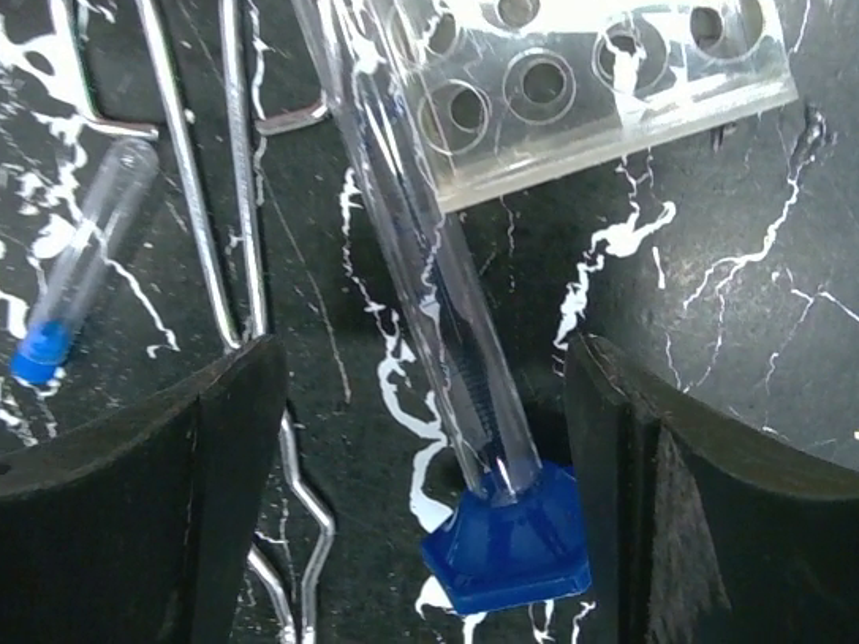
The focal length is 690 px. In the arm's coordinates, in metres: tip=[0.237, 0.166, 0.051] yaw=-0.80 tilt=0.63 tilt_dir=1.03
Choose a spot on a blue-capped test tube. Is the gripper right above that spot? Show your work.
Blue-capped test tube: pixel (127, 173)
Spot straight below the gripper: (456, 292)
Error right in the image ≈ -0.094 m
Error up in the image ≈ 0.031 m
Image right, in the arm's axes = (cos(yaw), sin(yaw)) = (cos(-0.80), sin(-0.80)) = (0.697, -0.717)
Image up, in the arm's axes = (-sin(yaw), cos(yaw)) = (0.717, 0.697)
Move = error right × image right + error up × image up = -0.094 × (0.697, -0.717) + 0.031 × (0.717, 0.697) = (-0.043, 0.089) m
Goal = tip + move = (0.237, 0.166) + (-0.043, 0.089) = (0.194, 0.255) m
Distance to move = √((-0.043)² + 0.089²) = 0.099 m
Lined up (within 0.02 m)? 0.099 ≥ 0.02, so no
